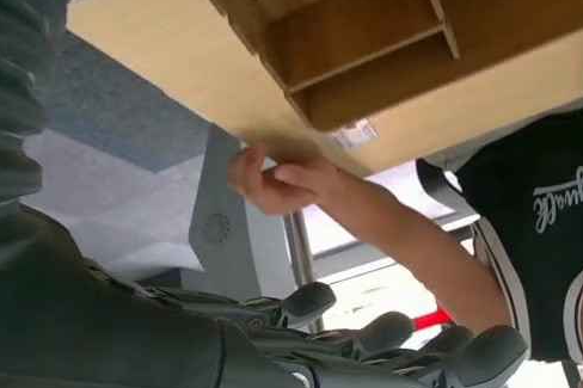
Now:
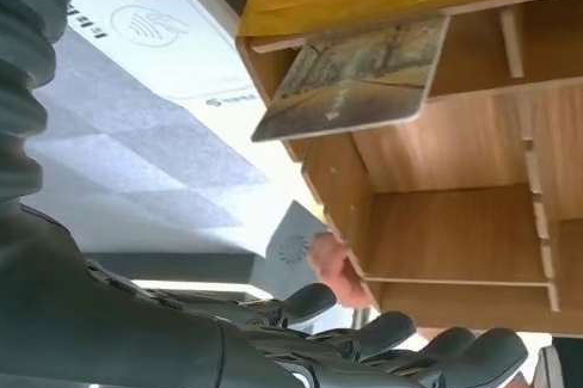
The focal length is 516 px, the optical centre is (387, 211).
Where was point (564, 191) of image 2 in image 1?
out of view
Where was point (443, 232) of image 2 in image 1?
[342, 25]
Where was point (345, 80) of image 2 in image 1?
out of view
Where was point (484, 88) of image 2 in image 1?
out of view
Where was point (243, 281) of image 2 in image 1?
hidden
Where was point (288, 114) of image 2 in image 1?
out of view
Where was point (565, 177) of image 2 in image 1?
out of view
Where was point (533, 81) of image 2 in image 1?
out of view
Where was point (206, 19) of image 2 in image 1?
out of view
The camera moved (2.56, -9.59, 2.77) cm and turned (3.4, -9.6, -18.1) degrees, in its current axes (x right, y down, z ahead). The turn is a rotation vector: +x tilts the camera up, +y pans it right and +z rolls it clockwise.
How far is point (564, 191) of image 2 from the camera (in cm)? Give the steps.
Match in image 1: out of view, so can't triangulate
Depth ≈ 26.2 cm
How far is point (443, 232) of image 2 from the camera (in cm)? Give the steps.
Match in image 1: (342, 25)
Lens distortion: small
With the camera's turn undone = (342, 25) rotated by (-3.4, 9.6, 18.1) degrees = (482, 66)
Shift in y = 66 - 232 = -166 px
Pixels from centre = 66 - 211 = -145 px
Depth = (focal length * move down - pixels from centre * move ahead) / shift = (516 * (-9.59) - (-145) * 2.77) / (-166) = (-4948.44 - (-401.65)) / (-166) = -4546.79 / (-166) = 27.4 cm
